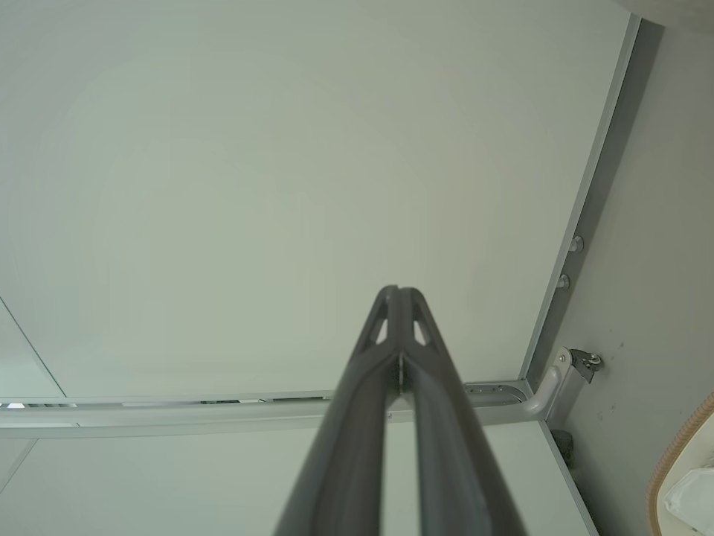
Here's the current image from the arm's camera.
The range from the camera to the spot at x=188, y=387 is 883 millimetres.
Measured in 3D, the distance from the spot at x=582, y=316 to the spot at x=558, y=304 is 96 millimetres.
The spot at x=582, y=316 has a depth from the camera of 768 millimetres.
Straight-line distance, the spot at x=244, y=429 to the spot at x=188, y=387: 193 millimetres.
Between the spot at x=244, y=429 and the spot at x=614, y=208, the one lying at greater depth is the spot at x=244, y=429.
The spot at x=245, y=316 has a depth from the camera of 782 millimetres.
